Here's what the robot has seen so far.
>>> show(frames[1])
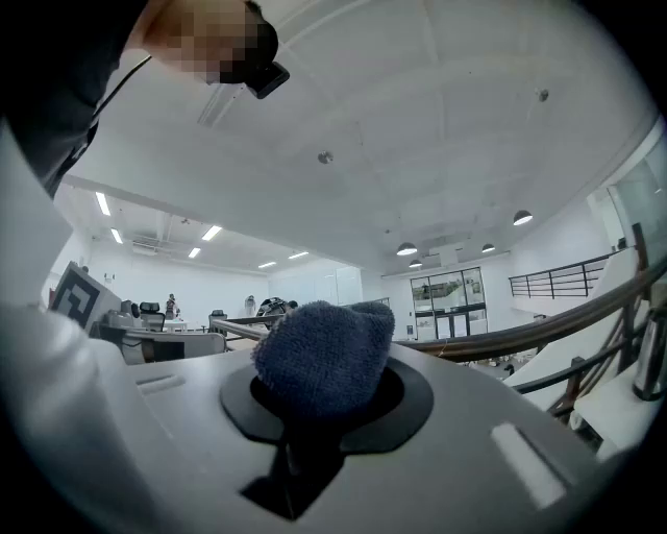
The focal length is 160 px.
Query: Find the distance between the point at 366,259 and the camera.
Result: The depth is 4.86 meters.
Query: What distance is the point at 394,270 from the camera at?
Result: 6.74 meters.
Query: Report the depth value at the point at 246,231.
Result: Depth: 1.81 meters.
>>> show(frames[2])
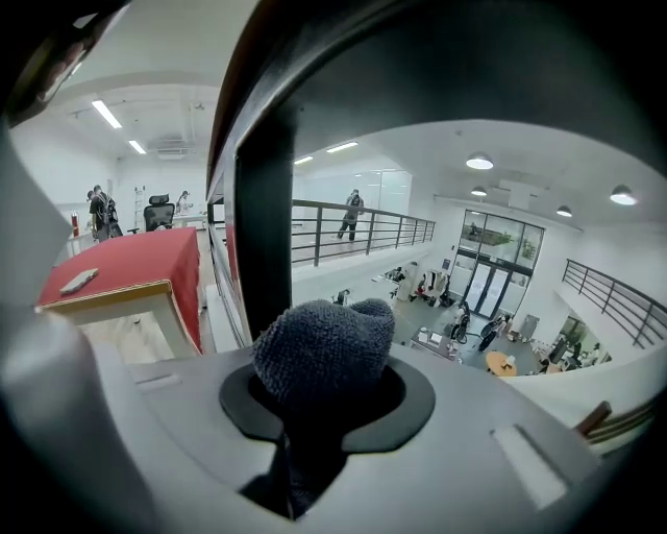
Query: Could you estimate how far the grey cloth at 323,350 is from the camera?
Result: It's roughly 0.10 meters from the lens.
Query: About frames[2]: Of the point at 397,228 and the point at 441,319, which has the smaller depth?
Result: Should be the point at 397,228.
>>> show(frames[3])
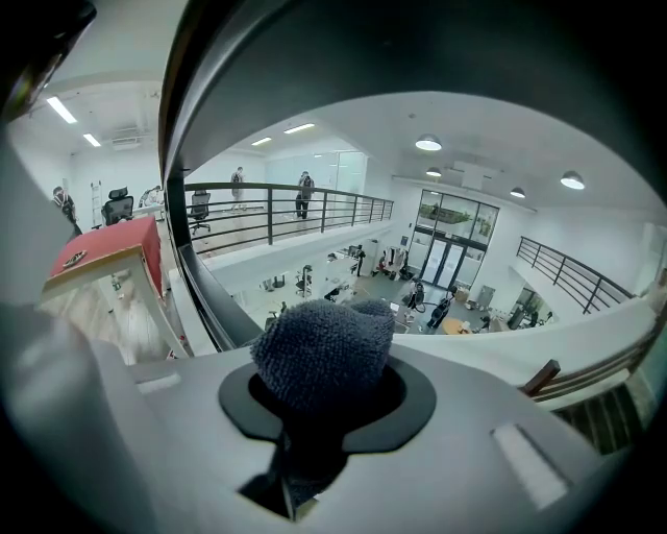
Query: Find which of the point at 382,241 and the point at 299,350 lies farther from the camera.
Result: Looks like the point at 382,241.
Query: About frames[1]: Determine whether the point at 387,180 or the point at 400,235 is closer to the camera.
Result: The point at 387,180 sits closer.
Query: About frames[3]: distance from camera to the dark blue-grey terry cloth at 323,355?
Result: The dark blue-grey terry cloth at 323,355 sits about 0.10 meters away.
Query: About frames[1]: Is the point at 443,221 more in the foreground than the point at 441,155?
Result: no
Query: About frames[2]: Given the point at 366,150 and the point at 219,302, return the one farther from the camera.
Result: The point at 366,150 is farther.
